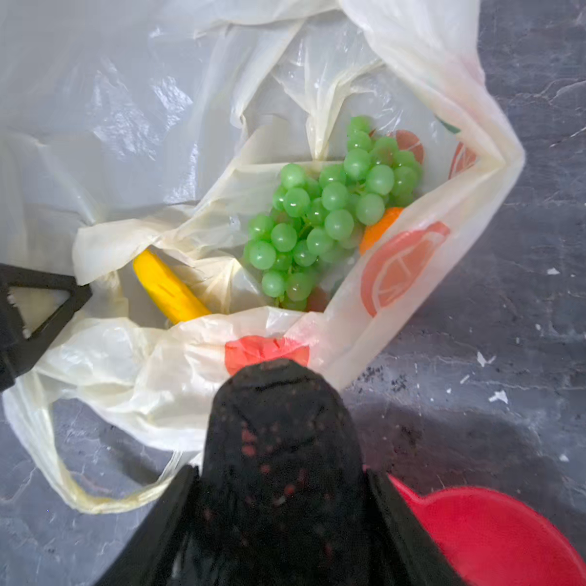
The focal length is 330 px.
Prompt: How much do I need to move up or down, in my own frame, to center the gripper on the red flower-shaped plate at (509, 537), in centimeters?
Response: 10 down

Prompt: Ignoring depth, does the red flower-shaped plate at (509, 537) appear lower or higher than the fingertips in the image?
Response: Lower

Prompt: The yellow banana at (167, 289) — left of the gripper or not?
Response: Yes

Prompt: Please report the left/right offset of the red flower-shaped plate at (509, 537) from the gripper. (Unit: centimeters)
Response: 12 to the right

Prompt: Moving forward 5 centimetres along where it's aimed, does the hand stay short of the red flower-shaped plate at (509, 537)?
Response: No

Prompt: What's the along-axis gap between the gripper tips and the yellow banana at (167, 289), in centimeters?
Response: 17

